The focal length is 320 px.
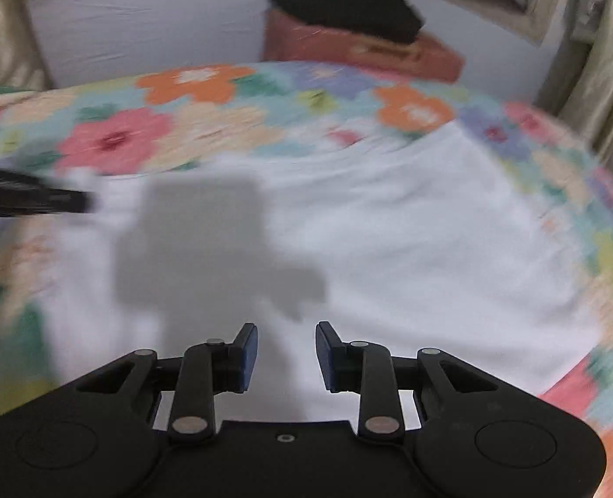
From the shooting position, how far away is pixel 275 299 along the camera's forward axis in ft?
0.815

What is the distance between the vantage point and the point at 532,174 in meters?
0.445

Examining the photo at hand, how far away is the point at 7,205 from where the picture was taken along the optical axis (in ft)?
0.478

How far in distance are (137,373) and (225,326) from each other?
0.160 m

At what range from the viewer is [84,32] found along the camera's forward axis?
59.7 cm

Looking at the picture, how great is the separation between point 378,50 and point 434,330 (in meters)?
0.584

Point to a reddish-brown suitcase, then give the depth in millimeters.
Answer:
(361, 47), 564 millimeters

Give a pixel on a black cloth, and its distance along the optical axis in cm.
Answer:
(348, 8), 53.1 cm

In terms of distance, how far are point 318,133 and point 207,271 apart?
239 mm

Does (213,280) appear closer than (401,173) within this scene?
Yes

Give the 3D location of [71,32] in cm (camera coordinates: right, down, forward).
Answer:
(-64.4, -62.3, 57.8)

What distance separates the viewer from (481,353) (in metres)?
0.237

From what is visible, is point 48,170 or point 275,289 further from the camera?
point 48,170

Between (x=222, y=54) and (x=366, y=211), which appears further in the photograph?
(x=222, y=54)

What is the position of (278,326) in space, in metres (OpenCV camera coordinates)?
(-0.020, 0.057, 0.236)

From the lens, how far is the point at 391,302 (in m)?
0.256

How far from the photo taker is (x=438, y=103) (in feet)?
1.697

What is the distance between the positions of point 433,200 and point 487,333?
0.465 ft

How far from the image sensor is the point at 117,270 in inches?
9.42
